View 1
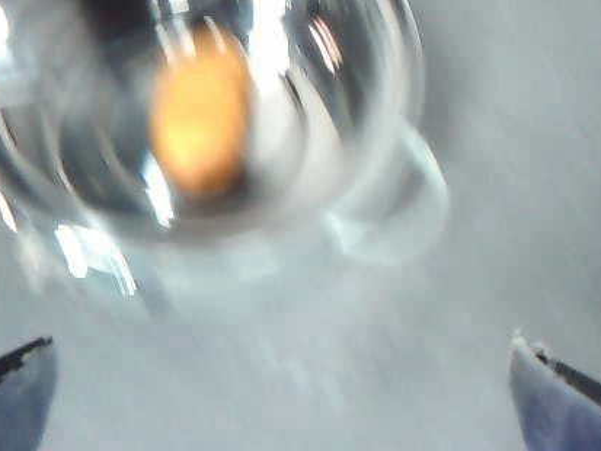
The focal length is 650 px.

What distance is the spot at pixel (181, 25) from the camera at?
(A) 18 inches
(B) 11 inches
A
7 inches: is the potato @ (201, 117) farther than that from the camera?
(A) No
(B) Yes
B
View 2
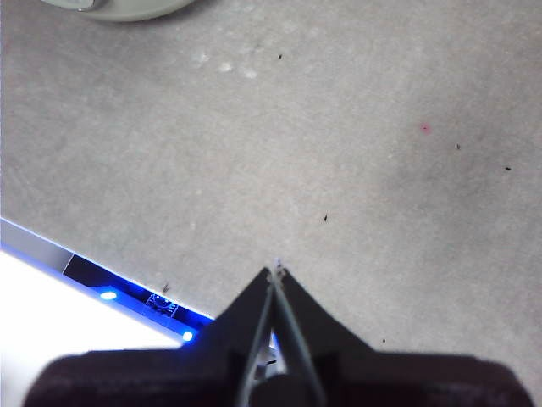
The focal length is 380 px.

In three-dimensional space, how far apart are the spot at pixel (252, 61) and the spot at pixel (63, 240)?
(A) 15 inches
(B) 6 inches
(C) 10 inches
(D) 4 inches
C
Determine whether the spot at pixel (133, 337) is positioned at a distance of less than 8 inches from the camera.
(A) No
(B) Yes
A
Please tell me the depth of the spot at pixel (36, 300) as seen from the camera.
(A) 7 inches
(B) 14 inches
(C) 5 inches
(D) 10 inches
B
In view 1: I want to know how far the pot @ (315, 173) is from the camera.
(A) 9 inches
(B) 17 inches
B
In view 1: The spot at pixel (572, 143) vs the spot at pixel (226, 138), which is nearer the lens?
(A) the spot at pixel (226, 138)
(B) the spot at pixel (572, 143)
A
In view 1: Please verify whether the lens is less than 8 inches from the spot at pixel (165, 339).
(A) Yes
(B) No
B
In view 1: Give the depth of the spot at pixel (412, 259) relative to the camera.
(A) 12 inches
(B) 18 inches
B
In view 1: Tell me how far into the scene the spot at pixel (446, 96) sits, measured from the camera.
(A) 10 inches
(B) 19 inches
B
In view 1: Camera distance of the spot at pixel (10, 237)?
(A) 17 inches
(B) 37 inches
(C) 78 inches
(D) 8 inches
A
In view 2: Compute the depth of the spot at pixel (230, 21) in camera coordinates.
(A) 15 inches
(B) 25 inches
A
